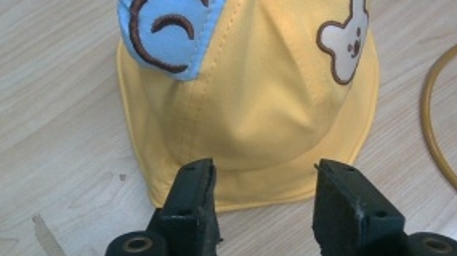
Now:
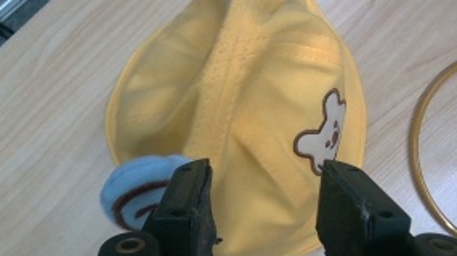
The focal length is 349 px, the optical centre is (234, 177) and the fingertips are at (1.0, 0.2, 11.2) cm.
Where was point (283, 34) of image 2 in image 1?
out of view
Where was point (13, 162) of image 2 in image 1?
[12, 77]
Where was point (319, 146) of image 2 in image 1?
[343, 45]
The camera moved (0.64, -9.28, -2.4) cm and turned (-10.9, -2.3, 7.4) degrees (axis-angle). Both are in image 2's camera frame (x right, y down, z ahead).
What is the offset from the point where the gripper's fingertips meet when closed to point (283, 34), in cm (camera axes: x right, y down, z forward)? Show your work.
Same point in image 1: out of view, so can't triangulate
Estimated depth ≈ 15.5 cm
Right of the camera = (x - centre x) · depth / focal length = (283 - 234) · 15.5 / 349 = 2.2 cm
Down from the camera = (y - centre y) · depth / focal length = (34 - 177) · 15.5 / 349 = -6.4 cm
Offset = (right, down, depth) - fingertips = (2.2, -6.4, 15.5) - (1.0, 0.2, 11.2) = (1.2, -6.6, 4.3) cm
Between the fingers? no
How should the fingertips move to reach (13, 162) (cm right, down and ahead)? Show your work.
Same point in image 1: (12, 77)
Lens distortion: small
With the camera's turn undone = (12, 77) rotated by (10.9, 2.3, -7.4) degrees = (1, 35)
Disparity in y = 35 - 162 = -127 px
Pixels from centre = 35 - 177 = -142 px
Depth = (focal length · move down - pixels from centre · move ahead) / disparity = (349 · (-9.28) - (-142) · (-2.4)) / (-127) = (-3238.72 - 340.8) / (-127) = -3579.52 / (-127) = 28.2 cm
Right of the camera ≈ -18.0 cm
Down from the camera ≈ -1.3 cm
Offset = (right, down, depth) - fingertips = (-18.0, -1.3, 28.2) - (1.0, 0.2, 11.2) = (-19.0, -1.5, 17.0) cm
Between the fingers? no
